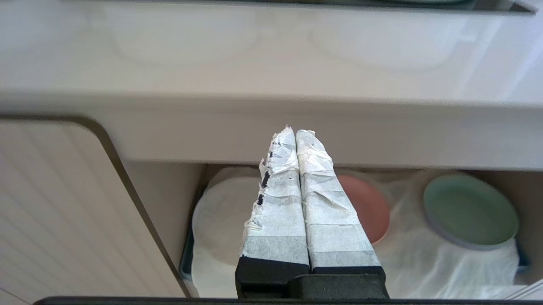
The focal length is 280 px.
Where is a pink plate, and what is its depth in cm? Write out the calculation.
Location: (364, 207)
Edges: (355, 177), (385, 234)
Span in pixels = sqrt((385 - 355)^2 + (234 - 177)^2) = 64 px
True span: about 16.3 cm
Distance from the camera = focal length * true span / span in pixels = 280 * 16.3 / 64 = 71.3 cm
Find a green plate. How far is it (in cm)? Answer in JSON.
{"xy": [469, 212], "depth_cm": 67.6}
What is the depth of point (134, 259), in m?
0.52
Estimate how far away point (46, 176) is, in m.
0.35
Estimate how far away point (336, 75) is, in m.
0.30
